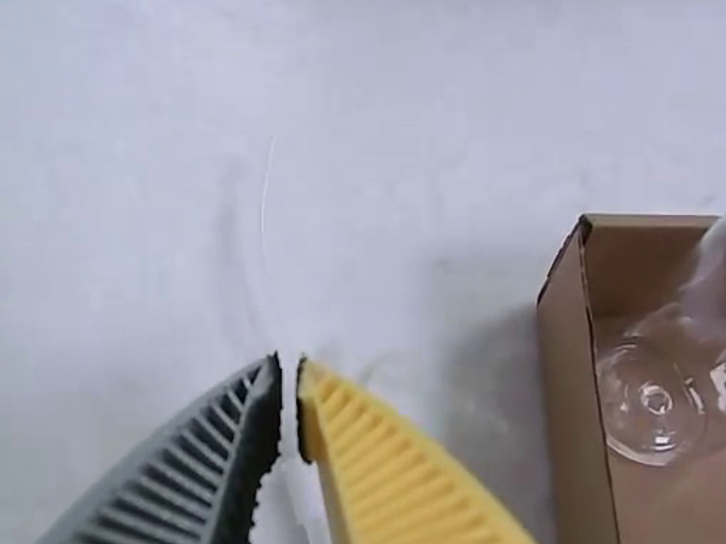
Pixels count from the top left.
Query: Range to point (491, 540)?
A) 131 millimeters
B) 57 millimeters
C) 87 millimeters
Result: C)
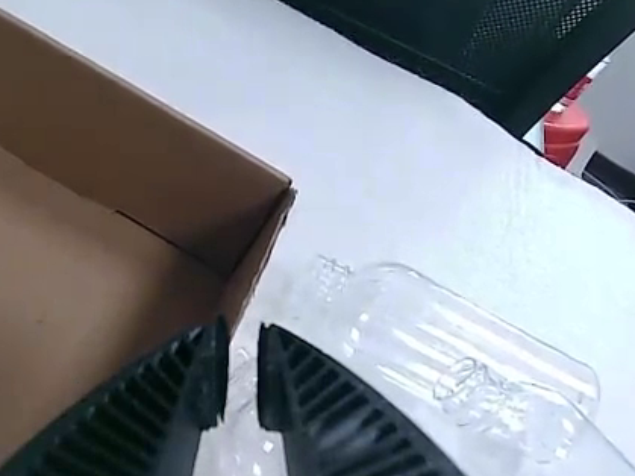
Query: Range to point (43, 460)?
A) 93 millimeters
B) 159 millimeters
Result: A)
